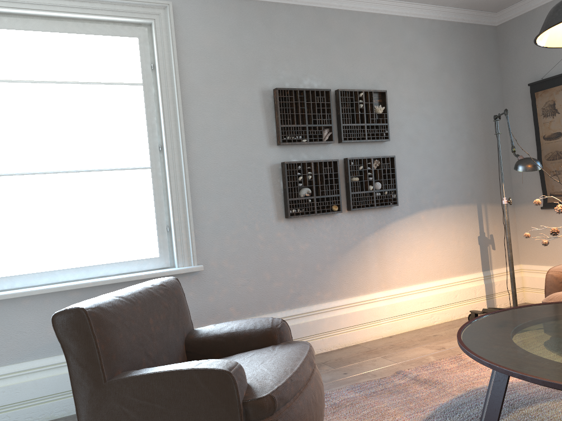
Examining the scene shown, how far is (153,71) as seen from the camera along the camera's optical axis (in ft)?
11.0

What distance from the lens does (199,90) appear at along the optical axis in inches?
135

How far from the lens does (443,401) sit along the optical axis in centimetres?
257

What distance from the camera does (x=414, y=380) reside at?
9.44 feet

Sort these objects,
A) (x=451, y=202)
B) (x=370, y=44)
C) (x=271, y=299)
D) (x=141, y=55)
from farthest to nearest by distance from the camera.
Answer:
(x=451, y=202), (x=370, y=44), (x=271, y=299), (x=141, y=55)

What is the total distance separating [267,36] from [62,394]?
2.77 metres

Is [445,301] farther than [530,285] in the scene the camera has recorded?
No

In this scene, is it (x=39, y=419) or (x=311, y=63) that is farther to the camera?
(x=311, y=63)

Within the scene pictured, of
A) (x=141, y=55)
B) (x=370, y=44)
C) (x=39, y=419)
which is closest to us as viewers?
(x=39, y=419)

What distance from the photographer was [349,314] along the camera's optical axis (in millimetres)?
3827

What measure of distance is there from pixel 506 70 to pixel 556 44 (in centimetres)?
284

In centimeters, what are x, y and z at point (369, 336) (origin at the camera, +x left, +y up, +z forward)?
(-69, -99, 390)

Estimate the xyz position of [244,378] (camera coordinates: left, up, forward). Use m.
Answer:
(0.13, -0.62, 1.83)

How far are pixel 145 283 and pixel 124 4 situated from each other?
1901 mm

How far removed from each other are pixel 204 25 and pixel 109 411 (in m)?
2.59

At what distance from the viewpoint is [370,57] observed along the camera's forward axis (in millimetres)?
4079

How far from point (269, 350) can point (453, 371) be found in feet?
4.30

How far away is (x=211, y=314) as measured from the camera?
11.1 ft

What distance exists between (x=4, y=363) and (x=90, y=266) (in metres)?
0.71

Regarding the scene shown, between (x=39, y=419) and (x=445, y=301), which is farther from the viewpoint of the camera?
(x=445, y=301)

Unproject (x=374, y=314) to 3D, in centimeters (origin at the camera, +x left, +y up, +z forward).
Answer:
(-74, -82, 393)

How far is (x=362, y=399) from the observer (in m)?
2.67

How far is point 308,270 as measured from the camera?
12.3ft
